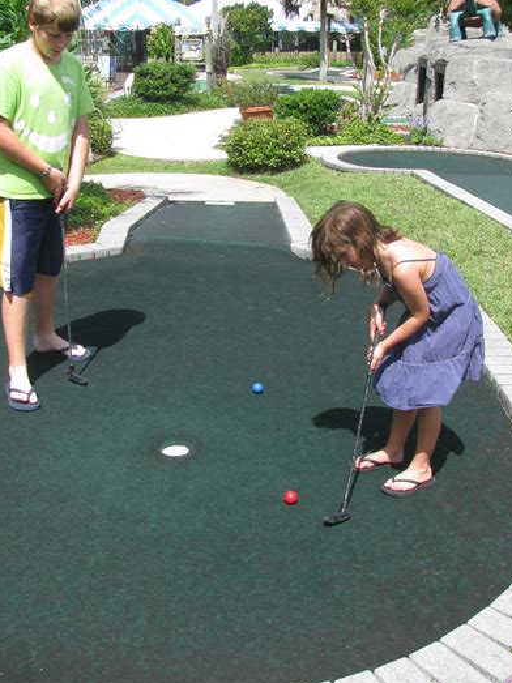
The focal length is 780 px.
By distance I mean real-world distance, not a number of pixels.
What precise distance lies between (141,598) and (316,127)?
488 inches

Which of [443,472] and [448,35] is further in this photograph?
[448,35]

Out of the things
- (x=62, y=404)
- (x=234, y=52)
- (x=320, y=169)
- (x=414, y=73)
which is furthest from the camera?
(x=234, y=52)

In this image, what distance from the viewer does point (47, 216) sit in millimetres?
3789

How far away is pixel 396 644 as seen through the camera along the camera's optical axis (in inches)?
91.0

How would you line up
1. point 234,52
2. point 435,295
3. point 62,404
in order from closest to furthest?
point 435,295
point 62,404
point 234,52

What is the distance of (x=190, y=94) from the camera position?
2113cm

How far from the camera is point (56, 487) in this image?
10.1 feet

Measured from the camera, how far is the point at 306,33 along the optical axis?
1973 inches

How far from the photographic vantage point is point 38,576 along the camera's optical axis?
2587 mm

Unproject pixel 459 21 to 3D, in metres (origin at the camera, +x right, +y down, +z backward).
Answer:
(3.98, -6.27, -14.99)

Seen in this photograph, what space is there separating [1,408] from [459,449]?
84.5 inches

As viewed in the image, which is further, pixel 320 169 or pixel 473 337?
pixel 320 169

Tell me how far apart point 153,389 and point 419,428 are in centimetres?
147

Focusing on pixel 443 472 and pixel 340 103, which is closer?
pixel 443 472

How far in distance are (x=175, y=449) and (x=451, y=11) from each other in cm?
1475

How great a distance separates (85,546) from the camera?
108 inches

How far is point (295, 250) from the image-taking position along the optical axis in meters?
6.48

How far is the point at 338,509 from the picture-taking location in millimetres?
2982

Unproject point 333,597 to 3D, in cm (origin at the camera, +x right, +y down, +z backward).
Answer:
(25, 82, -251)

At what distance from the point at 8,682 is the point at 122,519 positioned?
2.62ft

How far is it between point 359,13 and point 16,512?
15556mm

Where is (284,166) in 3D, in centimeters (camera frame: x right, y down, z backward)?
(40, -247, -1087)
